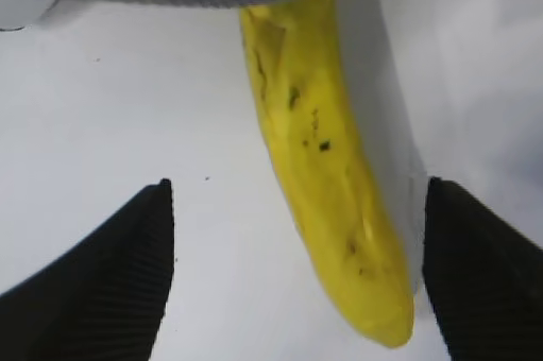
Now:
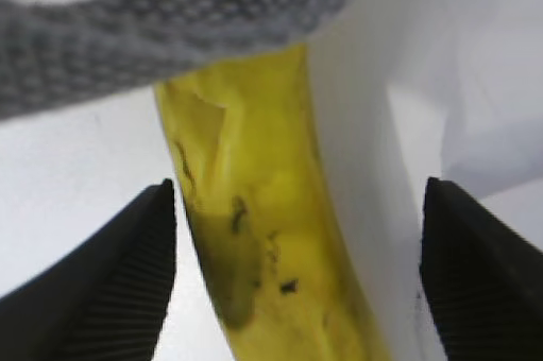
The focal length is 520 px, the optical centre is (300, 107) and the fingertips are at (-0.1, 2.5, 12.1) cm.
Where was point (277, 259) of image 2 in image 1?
[317, 127]
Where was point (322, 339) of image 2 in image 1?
[345, 183]
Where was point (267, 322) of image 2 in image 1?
[310, 169]
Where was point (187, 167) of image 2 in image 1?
[261, 66]
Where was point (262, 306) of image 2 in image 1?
[307, 158]
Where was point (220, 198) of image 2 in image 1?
[282, 86]
